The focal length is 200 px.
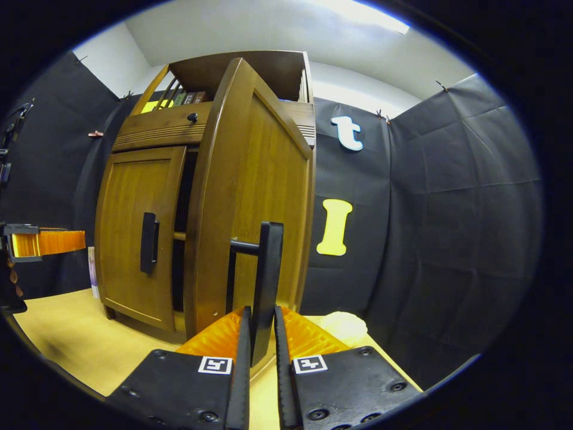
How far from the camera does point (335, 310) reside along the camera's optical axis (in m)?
0.947

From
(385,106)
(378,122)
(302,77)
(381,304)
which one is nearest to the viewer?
(302,77)

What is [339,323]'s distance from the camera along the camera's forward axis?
48.1 centimetres

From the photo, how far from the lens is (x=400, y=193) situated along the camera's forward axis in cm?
94.6

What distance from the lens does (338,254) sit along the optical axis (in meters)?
0.963

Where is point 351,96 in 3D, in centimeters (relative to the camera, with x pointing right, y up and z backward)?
(55.7, 105.1, -117.9)

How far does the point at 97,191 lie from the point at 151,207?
2.510ft

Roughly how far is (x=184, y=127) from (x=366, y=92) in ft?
5.297

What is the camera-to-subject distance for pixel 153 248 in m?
0.327

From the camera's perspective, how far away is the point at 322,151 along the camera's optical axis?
98.0 centimetres

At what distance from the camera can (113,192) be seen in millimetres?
330

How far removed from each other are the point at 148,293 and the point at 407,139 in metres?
1.388

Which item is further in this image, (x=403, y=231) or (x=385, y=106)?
(x=385, y=106)

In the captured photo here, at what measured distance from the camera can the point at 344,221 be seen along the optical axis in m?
0.973

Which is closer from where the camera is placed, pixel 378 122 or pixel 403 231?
pixel 403 231

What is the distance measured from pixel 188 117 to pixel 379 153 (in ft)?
3.519

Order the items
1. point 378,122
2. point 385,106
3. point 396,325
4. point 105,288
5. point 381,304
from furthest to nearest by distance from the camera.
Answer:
1. point 385,106
2. point 378,122
3. point 381,304
4. point 396,325
5. point 105,288

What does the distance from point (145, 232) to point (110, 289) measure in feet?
0.827

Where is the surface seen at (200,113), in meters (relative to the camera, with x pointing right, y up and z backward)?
(-0.200, 0.290, -0.375)

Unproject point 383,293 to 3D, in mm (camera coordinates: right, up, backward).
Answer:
(560, -484, -892)

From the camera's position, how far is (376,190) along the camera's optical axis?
1007 millimetres

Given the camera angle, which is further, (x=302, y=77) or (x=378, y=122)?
(x=378, y=122)

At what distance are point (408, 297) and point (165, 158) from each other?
1.130 m
